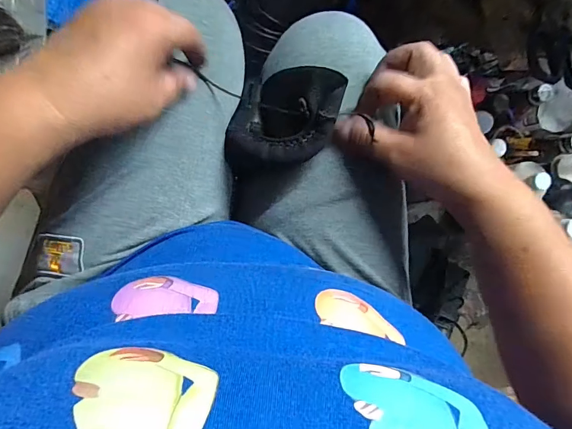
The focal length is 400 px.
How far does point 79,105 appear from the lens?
218 mm

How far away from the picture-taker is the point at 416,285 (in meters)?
0.801

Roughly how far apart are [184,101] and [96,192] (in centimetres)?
9.8

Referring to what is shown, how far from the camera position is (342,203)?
1.083 feet

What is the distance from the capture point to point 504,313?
28.3 cm

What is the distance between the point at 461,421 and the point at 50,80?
250 millimetres

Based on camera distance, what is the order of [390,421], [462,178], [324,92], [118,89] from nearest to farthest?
[390,421]
[118,89]
[462,178]
[324,92]

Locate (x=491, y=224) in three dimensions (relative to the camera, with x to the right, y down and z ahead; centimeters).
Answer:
(13.8, 0.7, 28.0)

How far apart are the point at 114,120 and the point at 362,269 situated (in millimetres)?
215

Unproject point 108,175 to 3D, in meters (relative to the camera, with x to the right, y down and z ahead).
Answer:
(-0.135, -0.030, 0.296)

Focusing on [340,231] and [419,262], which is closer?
[340,231]

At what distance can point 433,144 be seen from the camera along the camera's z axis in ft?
0.928

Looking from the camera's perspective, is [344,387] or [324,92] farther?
[324,92]

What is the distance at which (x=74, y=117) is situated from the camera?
0.712 feet

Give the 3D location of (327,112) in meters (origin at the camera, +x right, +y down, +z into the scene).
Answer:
(0.031, -0.078, 0.307)

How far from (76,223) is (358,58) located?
262mm

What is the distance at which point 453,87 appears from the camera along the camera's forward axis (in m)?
0.294

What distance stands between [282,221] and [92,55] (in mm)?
186

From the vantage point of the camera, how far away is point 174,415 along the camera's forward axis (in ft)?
0.425

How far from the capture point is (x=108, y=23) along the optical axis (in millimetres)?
227

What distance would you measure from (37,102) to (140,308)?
12.3cm

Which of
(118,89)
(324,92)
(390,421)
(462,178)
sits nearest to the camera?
(390,421)

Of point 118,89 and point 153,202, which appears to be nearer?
point 118,89
